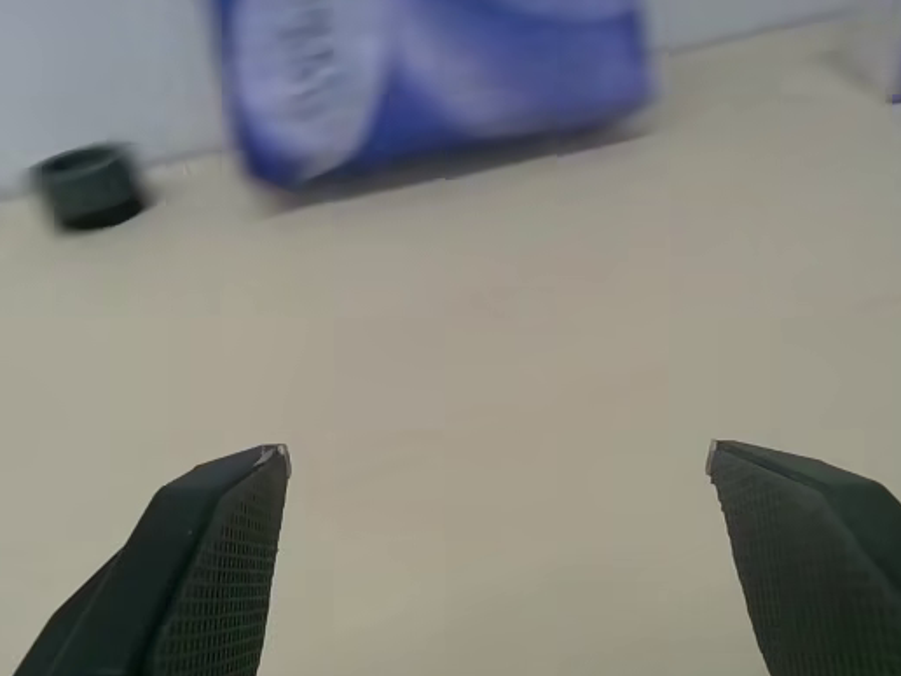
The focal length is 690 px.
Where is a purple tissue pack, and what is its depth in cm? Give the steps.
Position in the image: (428, 62)
Edge pixels: (222, 85), (650, 85)
Span in the image = 650 - 222 = 428 px
Real span: about 25.1 cm
Distance = focal length * real span / span in the image = 690 * 25.1 / 428 = 40.5 cm
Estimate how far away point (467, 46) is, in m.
0.390
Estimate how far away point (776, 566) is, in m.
0.085
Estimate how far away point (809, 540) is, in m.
0.076
